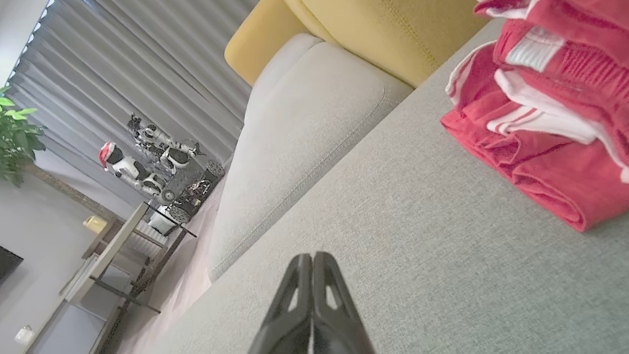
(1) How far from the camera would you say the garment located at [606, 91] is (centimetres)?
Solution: Approximately 15.2 centimetres.
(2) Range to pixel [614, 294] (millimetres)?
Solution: Estimated at 143 millimetres.
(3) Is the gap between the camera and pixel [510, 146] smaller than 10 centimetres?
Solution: no
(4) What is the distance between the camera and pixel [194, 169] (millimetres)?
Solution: Pixel [194, 169] sits about 3551 millimetres away.
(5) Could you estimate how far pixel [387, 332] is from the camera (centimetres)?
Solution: Its depth is about 20.9 centimetres.
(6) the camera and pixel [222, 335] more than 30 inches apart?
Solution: no
